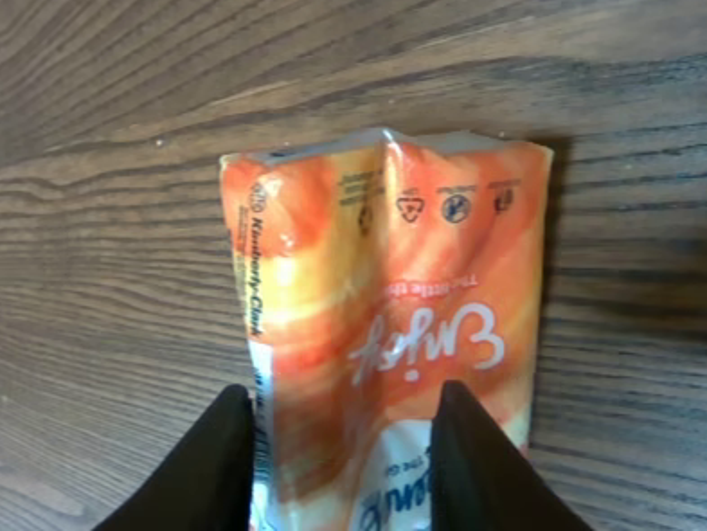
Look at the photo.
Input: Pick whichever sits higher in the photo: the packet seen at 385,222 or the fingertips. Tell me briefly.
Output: The packet seen at 385,222 is higher in the photo.
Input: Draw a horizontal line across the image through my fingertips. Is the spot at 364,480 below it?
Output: Yes.
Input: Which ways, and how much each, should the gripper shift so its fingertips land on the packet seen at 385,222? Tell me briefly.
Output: Estimate: 0.4 inches to the right, 1.2 inches up and 0.4 inches forward.
